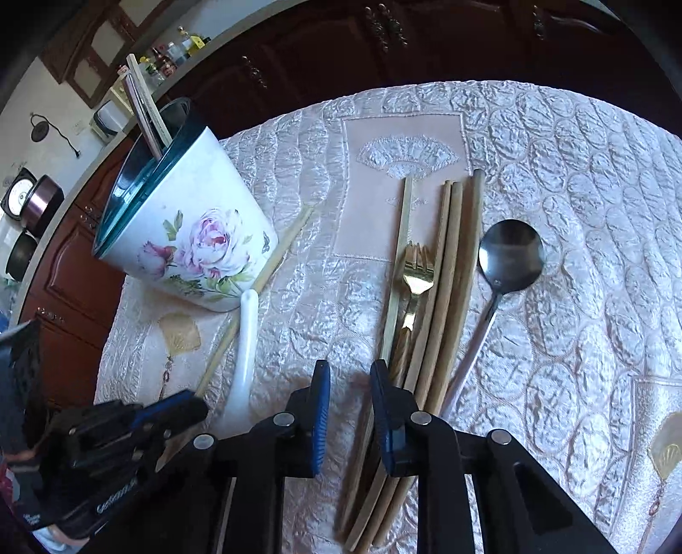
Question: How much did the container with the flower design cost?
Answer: Can't tell from the photo

Question: Taking depth into account, what's the distance between the spot at (371, 311) and the spot at (529, 222)? Round it. Use a full sentence.
Answer: The vector from the spot at (371, 311) to the spot at (529, 222) has a length of 12 centimetres.

Question: How far is the gold fork at (415, 272) from me, looking through this camera? Round it. Use a full sentence.
Answer: The camera is separated from the gold fork at (415, 272) by 14 centimetres.

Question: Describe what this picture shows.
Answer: A robot gripper reaches over a table with a shiny quilted cloth, where utensils lie near a floral container, with a kitchen in the background.

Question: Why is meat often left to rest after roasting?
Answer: Resting helps the meat keep more of its juices when it is cut.

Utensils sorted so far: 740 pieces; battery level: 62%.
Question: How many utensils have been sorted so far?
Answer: So far, 740 pieces have been sorted.

Question: Estimate the depth separation of the white ceramic spoon at (245, 353) relative to the steel spoon at (507, 260). Round it. Use a full sentence.
Answer: The white ceramic spoon at (245, 353) sits deeper in the scene than the steel spoon at (507, 260), by 5 centimetres.

